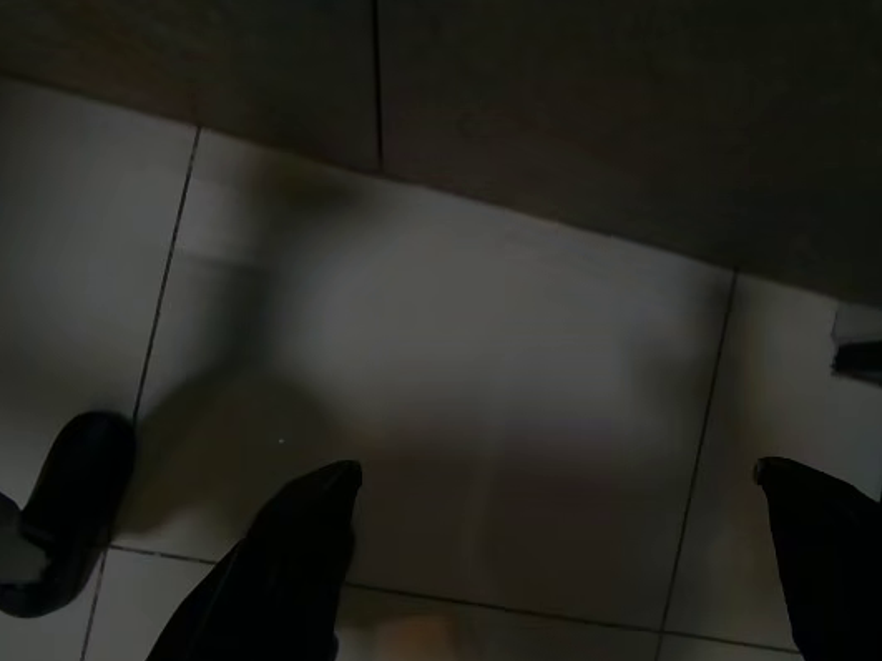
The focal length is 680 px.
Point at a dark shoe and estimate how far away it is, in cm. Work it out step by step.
Position in the image: (58, 510)
Opposite edges: (32, 615), (105, 414)
Size in the image = sqrt((105 - 32)^2 + (615 - 414)^2) = 214 px
Real size ≈ 17.9 cm
Distance from the camera = focal length * real size / size in the image = 680 * 17.9 / 214 = 56.9 cm
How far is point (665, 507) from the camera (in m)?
0.707
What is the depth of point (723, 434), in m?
0.719
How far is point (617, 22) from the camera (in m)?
0.325
